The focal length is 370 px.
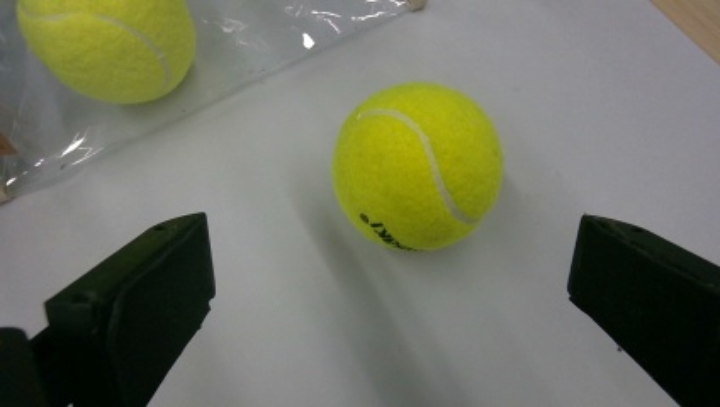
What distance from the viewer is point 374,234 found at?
0.138 m

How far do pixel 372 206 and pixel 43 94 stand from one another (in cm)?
19.5

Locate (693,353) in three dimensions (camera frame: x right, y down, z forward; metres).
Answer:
(0.057, 0.026, 0.062)

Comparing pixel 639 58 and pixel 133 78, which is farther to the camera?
pixel 639 58

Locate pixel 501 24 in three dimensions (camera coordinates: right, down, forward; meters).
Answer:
(0.084, -0.105, 0.216)

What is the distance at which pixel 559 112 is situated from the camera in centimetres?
19.7

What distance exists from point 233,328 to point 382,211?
0.291 ft

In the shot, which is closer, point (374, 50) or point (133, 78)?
point (133, 78)

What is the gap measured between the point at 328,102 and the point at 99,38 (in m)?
0.102

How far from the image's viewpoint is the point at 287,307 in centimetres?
16.4

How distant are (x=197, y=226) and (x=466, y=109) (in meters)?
0.095

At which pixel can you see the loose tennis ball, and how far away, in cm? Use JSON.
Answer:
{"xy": [416, 167], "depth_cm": 11.9}

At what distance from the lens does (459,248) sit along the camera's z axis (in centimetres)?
17.3

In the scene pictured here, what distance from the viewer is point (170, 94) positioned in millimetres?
197

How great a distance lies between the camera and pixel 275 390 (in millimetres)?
153

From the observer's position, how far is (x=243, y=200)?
17.9cm

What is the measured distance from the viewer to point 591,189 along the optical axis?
18.3 cm

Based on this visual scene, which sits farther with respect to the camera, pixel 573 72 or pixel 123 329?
pixel 573 72
